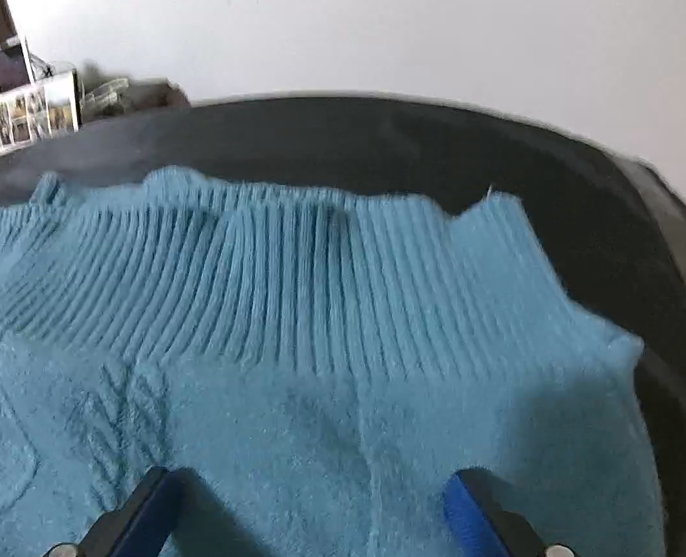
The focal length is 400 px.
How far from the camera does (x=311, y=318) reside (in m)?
0.141

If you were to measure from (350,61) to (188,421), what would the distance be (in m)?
0.699

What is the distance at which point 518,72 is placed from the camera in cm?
55.9

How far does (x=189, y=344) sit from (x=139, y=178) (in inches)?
5.83

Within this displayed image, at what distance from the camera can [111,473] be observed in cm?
9.5

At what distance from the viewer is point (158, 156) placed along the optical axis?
0.776 ft

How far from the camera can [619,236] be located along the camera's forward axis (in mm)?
220

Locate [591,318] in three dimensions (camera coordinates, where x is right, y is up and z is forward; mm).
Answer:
(103, -11, 141)

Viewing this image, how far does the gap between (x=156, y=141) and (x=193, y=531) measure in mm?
251

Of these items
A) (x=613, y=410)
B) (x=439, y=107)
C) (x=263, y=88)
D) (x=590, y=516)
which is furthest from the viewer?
(x=263, y=88)

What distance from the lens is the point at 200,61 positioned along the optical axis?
0.706 metres

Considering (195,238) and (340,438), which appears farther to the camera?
(195,238)

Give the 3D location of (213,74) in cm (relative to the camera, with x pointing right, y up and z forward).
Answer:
(-25.4, 44.3, 72.5)

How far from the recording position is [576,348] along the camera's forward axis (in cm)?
13.4

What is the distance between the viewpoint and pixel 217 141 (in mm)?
246

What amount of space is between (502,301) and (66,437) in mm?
167

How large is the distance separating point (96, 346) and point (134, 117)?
0.777ft

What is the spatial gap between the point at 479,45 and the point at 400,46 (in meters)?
0.133

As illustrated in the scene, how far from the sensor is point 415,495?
0.101 metres

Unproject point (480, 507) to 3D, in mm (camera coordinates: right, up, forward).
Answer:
(35, -53, 80)

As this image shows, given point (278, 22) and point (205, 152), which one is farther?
point (278, 22)

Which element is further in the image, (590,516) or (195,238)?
(195,238)

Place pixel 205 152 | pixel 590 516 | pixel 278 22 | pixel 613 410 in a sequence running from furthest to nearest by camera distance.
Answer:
pixel 278 22, pixel 205 152, pixel 613 410, pixel 590 516
